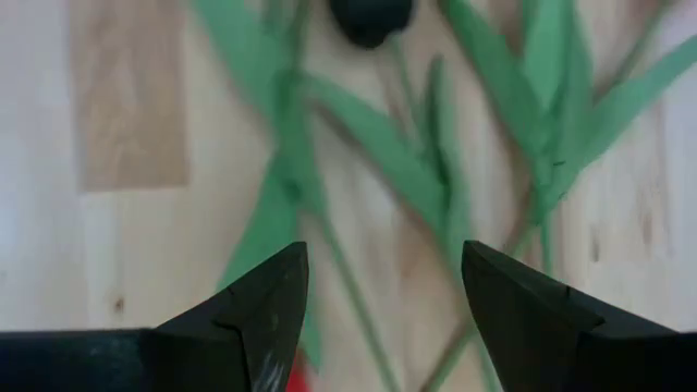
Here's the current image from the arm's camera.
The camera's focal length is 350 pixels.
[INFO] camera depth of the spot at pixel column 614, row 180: 16.4 centimetres
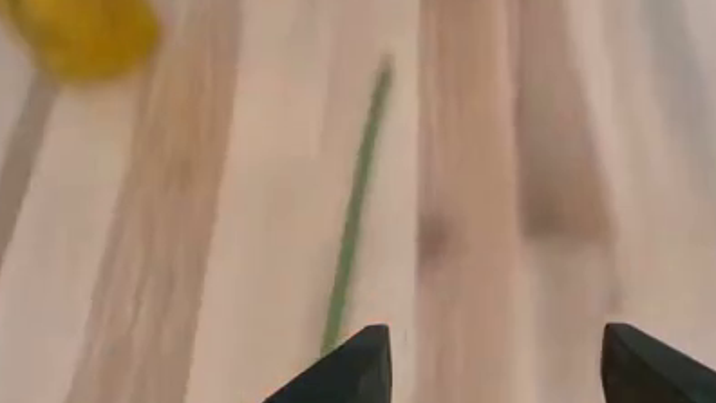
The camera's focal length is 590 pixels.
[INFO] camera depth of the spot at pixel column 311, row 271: 24.7 centimetres
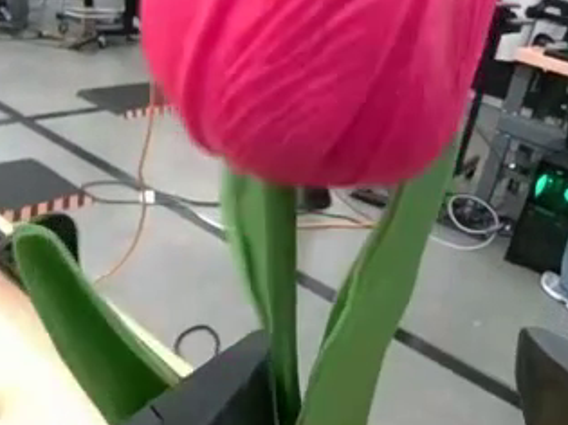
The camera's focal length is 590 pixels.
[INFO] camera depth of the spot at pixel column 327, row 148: 7.5 centimetres
